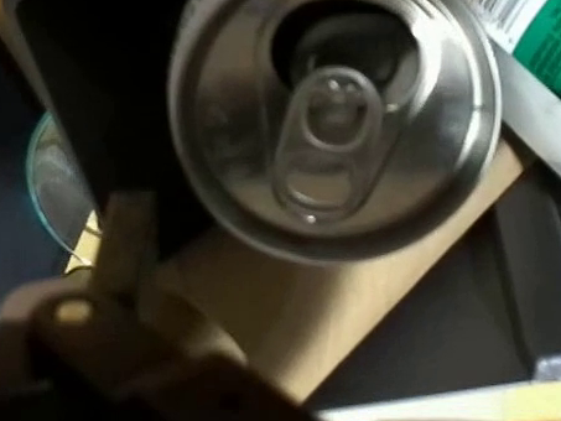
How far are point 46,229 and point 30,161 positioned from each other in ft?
0.150

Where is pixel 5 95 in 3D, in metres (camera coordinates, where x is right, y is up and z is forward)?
(-0.181, 0.076, 0.585)

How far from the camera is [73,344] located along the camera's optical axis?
0.110 metres

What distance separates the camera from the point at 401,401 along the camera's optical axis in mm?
257

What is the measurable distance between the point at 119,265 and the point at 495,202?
0.642 ft

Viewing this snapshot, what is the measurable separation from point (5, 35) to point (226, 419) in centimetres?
55.1

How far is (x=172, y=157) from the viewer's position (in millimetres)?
272

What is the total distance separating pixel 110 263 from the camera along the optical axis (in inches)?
5.10

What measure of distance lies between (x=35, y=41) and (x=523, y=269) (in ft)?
0.517

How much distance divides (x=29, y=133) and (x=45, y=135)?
12 millimetres

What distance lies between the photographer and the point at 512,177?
0.294m

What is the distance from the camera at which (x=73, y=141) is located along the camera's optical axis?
0.226m

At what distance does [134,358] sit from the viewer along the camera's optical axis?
0.106 m

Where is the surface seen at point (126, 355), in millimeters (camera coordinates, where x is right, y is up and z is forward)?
(-18, -17, 107)

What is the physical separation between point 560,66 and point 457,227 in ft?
0.241

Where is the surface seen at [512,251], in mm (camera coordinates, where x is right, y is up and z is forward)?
(71, -12, 286)

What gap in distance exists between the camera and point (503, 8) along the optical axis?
22.2cm

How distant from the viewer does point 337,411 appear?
25.9cm
